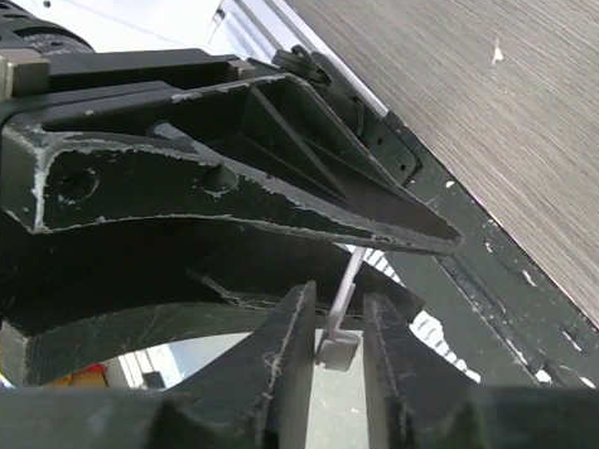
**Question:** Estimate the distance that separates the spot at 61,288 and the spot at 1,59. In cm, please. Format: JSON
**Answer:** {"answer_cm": 5.9}

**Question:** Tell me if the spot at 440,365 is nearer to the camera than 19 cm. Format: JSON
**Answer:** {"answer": true}

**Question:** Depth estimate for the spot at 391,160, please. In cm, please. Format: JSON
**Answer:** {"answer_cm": 51.1}

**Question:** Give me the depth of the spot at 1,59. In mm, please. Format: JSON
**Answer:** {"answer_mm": 117}

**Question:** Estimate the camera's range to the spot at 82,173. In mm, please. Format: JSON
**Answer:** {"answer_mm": 117}

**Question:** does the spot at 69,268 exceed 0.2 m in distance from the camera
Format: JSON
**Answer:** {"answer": false}

